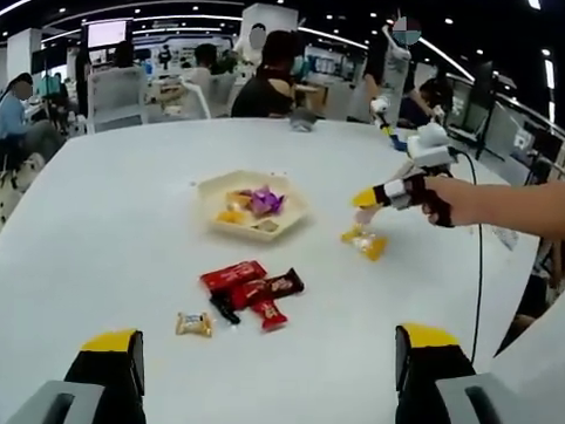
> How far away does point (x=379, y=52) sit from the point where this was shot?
1143 mm
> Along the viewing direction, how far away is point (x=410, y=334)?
90 mm
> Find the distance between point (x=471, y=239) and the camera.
497 mm
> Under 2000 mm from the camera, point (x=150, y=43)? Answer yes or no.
no
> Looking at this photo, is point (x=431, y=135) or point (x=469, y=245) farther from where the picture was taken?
point (x=469, y=245)
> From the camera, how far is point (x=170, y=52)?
4824 mm
